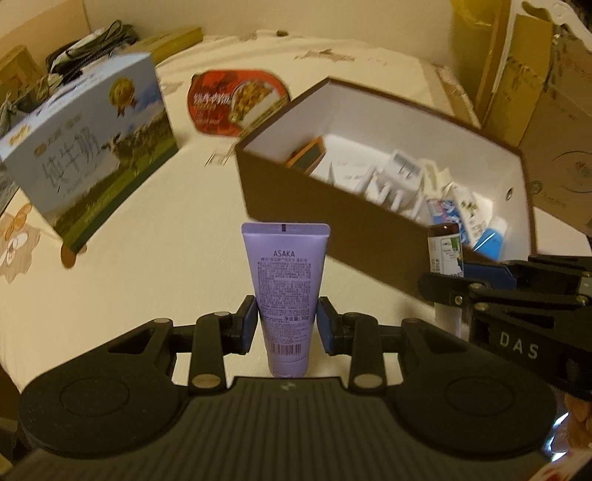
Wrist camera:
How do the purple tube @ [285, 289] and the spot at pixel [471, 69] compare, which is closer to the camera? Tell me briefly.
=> The closer one is the purple tube @ [285, 289].
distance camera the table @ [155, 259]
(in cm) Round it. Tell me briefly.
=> 34 centimetres, roughly.
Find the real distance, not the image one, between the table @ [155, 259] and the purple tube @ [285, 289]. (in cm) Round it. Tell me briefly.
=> About 26 centimetres apart.
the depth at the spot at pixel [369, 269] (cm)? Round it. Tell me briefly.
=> It's about 31 centimetres away.
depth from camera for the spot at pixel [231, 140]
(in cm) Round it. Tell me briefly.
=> 49 centimetres or so.
